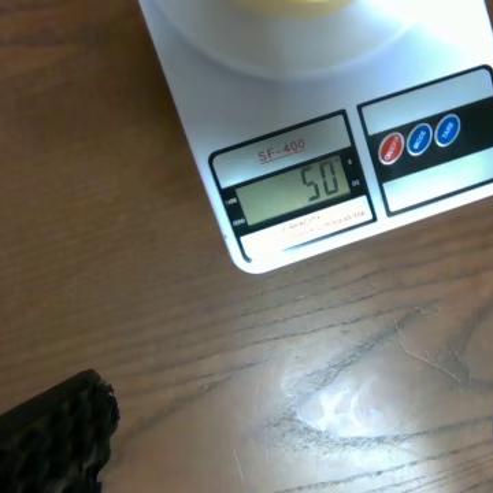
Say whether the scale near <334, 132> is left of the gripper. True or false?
False.
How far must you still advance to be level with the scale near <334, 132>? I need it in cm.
13.9 cm.
